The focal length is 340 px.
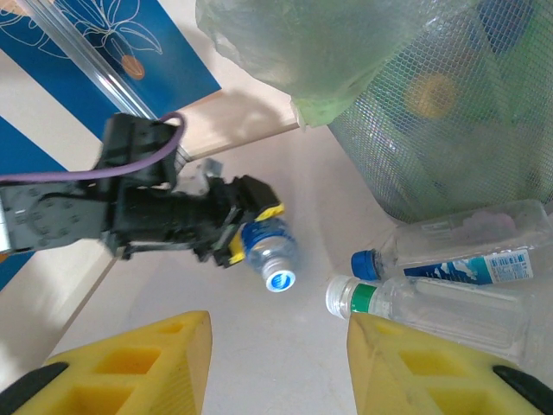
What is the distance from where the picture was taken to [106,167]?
30.4cm

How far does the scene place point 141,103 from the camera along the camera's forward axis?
33.93 inches

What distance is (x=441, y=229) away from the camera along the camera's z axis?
28.9cm

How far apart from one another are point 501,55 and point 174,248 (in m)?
0.33

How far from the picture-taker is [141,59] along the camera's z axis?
75.4 centimetres

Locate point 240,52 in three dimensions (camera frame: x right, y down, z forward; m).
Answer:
(-0.026, -0.120, 0.261)

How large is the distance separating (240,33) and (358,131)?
4.78 inches

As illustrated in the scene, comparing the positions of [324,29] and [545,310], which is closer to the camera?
[324,29]

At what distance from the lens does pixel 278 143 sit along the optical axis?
0.70 m

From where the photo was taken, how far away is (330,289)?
0.32m

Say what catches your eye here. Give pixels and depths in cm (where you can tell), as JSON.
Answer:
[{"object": "bin", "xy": [449, 130], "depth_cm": 24.6}, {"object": "held bottle", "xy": [273, 256]}]

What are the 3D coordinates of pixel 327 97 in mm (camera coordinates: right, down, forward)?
(38, -81, 249)

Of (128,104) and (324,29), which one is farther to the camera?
(128,104)

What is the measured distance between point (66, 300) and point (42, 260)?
0.10 m

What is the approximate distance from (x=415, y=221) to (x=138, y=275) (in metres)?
0.52

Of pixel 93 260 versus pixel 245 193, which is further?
pixel 93 260

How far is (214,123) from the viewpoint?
824 millimetres

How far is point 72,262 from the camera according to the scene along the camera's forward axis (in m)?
0.73
